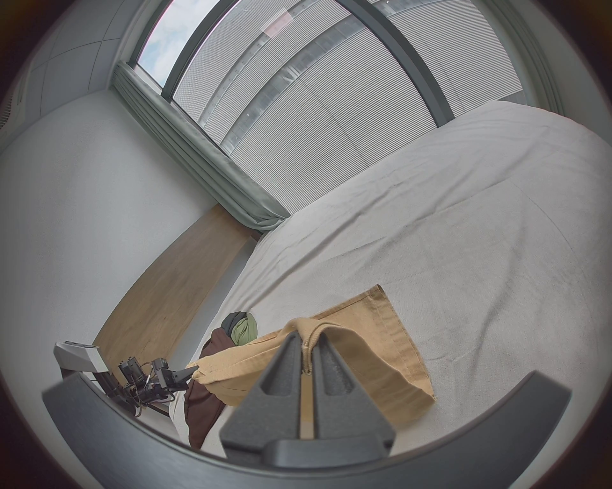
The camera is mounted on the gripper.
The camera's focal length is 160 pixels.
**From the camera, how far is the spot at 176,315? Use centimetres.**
74.0 cm.

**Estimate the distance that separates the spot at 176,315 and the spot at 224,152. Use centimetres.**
120.2 cm.

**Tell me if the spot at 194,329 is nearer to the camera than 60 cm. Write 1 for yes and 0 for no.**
0

